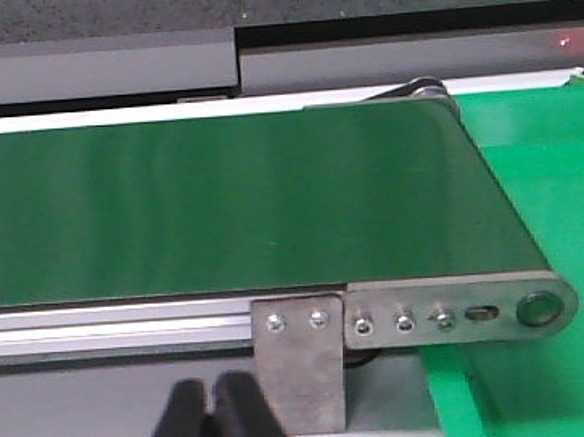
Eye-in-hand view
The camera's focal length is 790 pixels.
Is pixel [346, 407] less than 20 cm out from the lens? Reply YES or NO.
NO
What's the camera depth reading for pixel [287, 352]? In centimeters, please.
30
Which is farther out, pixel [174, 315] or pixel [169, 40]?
pixel [169, 40]
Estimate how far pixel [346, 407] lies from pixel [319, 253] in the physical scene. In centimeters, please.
7
